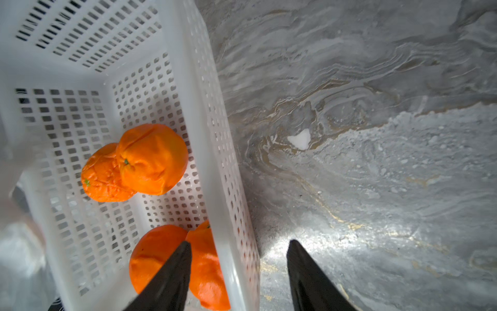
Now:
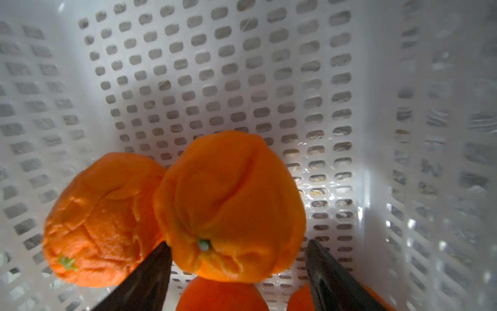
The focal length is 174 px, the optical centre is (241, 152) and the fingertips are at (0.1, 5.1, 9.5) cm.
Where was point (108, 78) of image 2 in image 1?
[122, 109]
